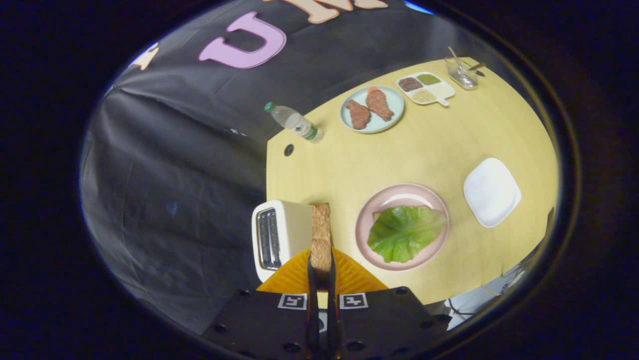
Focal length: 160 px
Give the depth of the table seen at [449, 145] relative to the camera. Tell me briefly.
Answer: The camera sees the table seen at [449, 145] at a depth of 30.2 centimetres.
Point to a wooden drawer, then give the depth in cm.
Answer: I can't answer that: there isn't a wooden drawer in the photo.
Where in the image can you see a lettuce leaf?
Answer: [405, 232]
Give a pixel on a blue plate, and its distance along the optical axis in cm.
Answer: [394, 97], 40.3 centimetres
